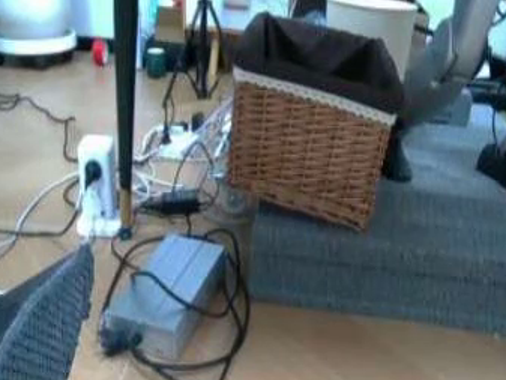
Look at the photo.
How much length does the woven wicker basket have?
281 millimetres
